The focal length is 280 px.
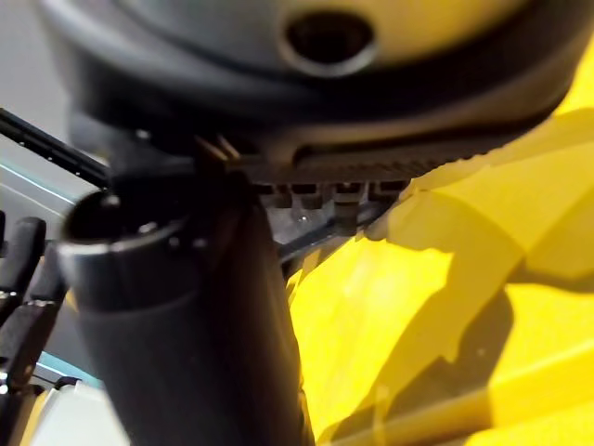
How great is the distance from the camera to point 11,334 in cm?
15.9

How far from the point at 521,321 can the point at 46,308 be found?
0.250 metres

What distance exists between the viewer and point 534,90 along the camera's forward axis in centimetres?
6.1

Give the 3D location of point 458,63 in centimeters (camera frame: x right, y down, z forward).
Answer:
(2.9, -3.1, 5.3)

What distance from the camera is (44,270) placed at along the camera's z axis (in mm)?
180

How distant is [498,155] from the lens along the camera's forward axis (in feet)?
0.443

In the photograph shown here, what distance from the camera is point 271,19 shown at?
4.7cm

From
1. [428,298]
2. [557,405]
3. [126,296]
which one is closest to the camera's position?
[126,296]

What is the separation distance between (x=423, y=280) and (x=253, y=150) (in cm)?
11.3

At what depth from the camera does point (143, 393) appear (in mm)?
54

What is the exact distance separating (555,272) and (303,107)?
0.109 metres

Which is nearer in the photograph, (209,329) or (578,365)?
(209,329)

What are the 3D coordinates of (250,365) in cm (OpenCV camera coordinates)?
(-1.1, 3.0, 6.2)

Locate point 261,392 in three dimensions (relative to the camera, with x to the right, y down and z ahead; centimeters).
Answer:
(-1.0, 3.9, 6.6)

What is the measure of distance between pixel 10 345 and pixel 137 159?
18.6 cm

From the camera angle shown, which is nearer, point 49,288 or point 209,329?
point 209,329

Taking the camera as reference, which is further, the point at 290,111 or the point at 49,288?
the point at 49,288

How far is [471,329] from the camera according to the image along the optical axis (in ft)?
0.369

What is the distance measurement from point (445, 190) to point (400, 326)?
0.076 m

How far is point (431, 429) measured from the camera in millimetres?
107

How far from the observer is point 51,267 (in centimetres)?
18.4

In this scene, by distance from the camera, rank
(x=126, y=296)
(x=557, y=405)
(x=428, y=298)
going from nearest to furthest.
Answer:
(x=126, y=296) < (x=557, y=405) < (x=428, y=298)

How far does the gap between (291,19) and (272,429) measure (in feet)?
0.293
